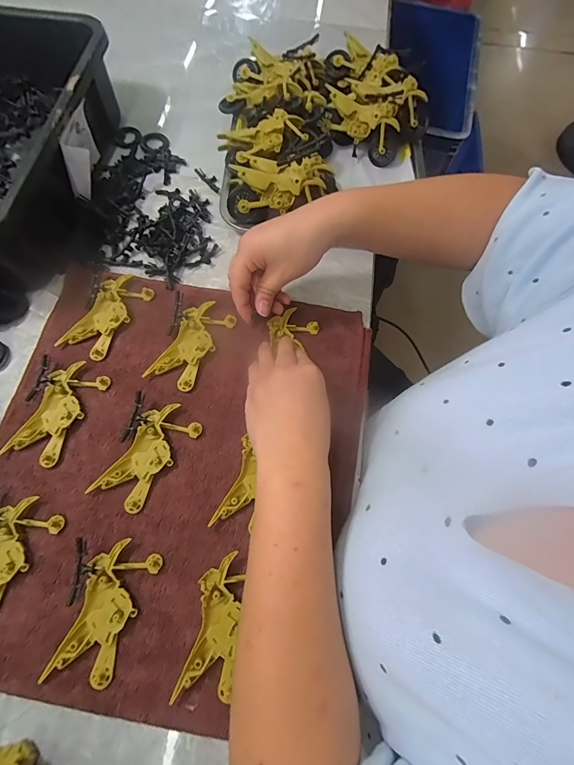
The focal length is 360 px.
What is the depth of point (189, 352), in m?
0.376
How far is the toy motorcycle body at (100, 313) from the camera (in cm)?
38.8
